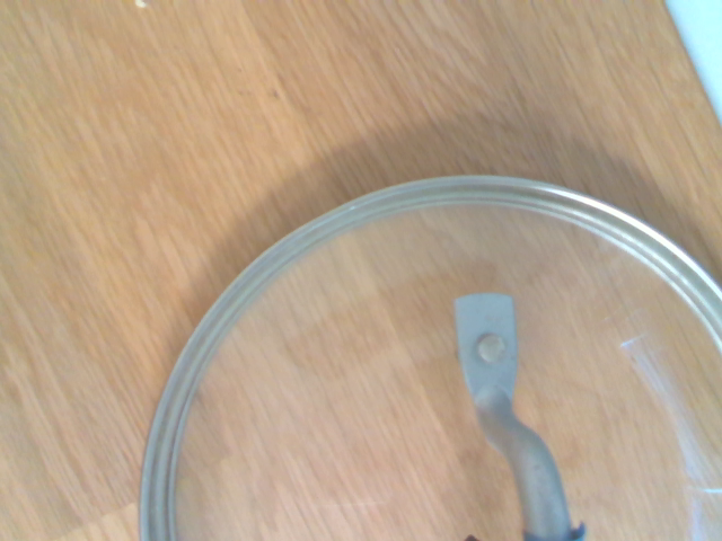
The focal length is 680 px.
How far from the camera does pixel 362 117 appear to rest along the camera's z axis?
0.184 m

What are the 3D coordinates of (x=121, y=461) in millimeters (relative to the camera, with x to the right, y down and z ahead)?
(-63, 51, 180)

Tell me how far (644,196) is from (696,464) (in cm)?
7.4

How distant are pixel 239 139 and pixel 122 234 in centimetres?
4.0

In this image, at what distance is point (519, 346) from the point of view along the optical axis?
0.184 meters

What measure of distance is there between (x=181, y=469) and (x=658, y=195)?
0.478 feet

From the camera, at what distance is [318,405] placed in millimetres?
181

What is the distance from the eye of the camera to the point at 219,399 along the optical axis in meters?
0.180

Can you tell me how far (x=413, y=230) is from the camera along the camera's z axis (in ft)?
0.599

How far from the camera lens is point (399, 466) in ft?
0.598

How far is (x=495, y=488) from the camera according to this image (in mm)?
183

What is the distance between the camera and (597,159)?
0.185 meters

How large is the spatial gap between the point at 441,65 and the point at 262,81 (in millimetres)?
48

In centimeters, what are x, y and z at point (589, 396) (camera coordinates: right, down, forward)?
(6.1, 3.6, 18.5)
